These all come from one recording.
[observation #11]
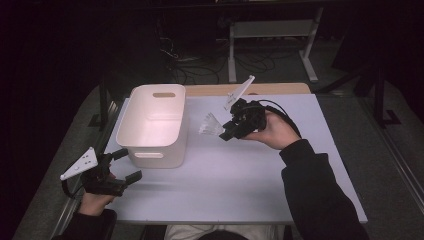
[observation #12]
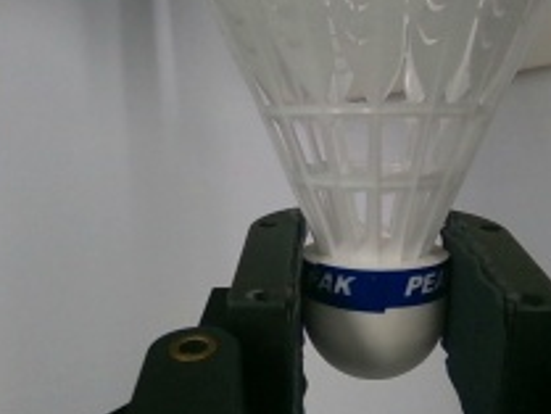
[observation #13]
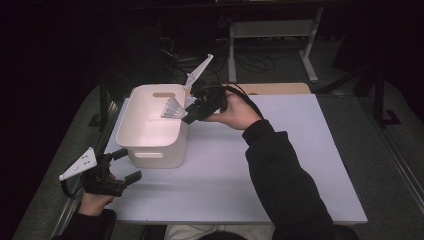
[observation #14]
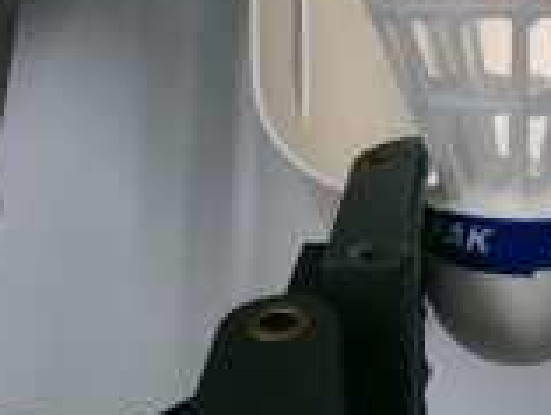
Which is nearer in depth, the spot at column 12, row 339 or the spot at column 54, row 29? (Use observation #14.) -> the spot at column 12, row 339
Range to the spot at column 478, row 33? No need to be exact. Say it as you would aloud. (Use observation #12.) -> six centimetres
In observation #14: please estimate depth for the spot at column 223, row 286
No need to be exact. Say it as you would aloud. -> thirty-three centimetres
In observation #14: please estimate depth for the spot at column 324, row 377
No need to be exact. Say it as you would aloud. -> six centimetres
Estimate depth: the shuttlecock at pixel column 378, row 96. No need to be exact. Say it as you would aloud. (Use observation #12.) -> six centimetres
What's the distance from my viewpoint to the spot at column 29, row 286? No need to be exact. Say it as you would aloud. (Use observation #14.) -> thirty-five centimetres
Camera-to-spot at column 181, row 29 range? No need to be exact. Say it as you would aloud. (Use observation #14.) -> thirty-eight centimetres
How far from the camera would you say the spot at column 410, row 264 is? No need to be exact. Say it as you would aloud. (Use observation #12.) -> eight centimetres
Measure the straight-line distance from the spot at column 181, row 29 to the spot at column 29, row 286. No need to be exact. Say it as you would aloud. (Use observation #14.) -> thirteen centimetres
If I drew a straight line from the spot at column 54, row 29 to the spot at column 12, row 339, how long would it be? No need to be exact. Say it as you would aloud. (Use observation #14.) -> fifteen centimetres
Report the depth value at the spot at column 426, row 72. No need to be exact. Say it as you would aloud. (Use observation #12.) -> six centimetres
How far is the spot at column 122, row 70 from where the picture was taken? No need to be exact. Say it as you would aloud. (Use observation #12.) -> thirty-three centimetres
